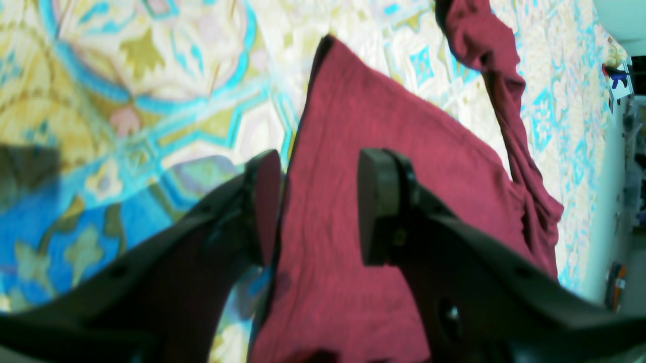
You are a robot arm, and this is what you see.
The photo places the spot at pixel x=94, y=102 at a depth of 11.4cm.
With the spot at pixel x=443, y=288 set to zero depth, the spot at pixel x=53, y=37 sits at 3.1cm.
Of the spot at pixel x=75, y=38 and the spot at pixel x=277, y=82, the camera is closer to the spot at pixel x=75, y=38.
Along the camera's viewing axis, the spot at pixel x=593, y=42 is 56.0cm out.
